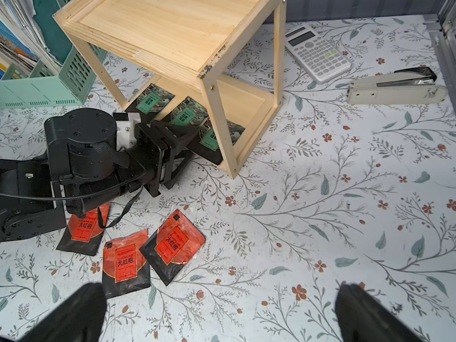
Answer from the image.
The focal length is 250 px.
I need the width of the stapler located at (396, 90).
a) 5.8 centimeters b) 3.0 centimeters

a) 5.8 centimeters

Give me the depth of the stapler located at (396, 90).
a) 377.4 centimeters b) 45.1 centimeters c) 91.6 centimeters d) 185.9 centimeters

b) 45.1 centimeters

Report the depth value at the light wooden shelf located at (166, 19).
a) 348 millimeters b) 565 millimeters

a) 348 millimeters

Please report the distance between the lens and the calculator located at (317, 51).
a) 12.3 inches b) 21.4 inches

b) 21.4 inches

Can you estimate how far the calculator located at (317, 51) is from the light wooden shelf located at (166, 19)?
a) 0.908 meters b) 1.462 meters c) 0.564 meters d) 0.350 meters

d) 0.350 meters

